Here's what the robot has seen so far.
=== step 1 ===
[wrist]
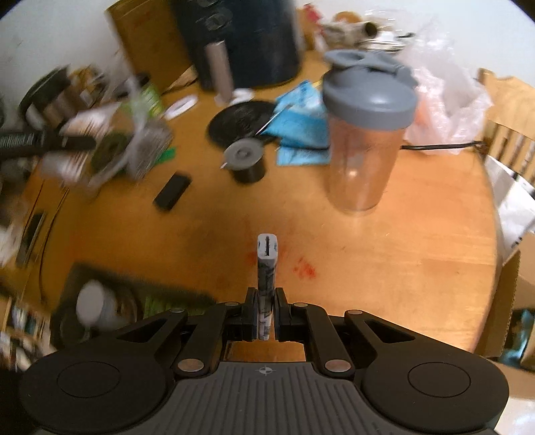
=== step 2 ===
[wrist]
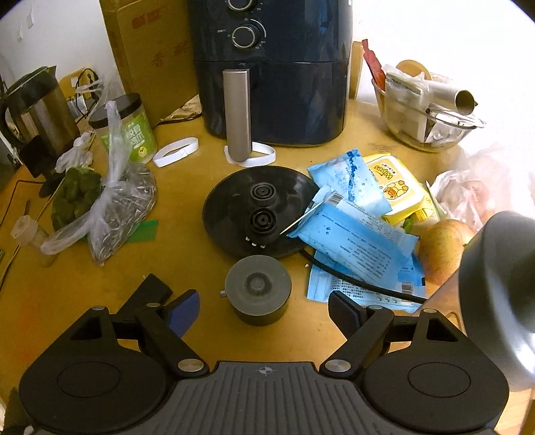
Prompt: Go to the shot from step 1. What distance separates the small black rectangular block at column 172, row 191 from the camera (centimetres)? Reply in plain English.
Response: 34.4 cm.

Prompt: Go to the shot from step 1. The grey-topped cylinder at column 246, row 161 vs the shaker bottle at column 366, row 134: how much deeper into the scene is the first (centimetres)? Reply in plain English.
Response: Roughly 13.8 cm.

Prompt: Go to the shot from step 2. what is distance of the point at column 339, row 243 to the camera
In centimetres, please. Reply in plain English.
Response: Around 23.4 cm.

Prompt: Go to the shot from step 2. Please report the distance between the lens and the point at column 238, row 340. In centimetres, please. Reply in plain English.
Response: The depth is 20.4 cm.

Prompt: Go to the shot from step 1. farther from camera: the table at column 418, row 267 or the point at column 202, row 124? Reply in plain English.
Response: The more distant is the point at column 202, row 124.

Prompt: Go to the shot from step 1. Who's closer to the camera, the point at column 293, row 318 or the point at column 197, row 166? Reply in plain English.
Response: The point at column 293, row 318 is nearer the lens.

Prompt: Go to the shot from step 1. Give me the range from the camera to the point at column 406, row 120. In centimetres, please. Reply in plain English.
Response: Approximately 16.5 cm.

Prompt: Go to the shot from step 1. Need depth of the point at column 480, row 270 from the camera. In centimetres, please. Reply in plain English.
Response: Roughly 25.2 cm from the viewpoint.

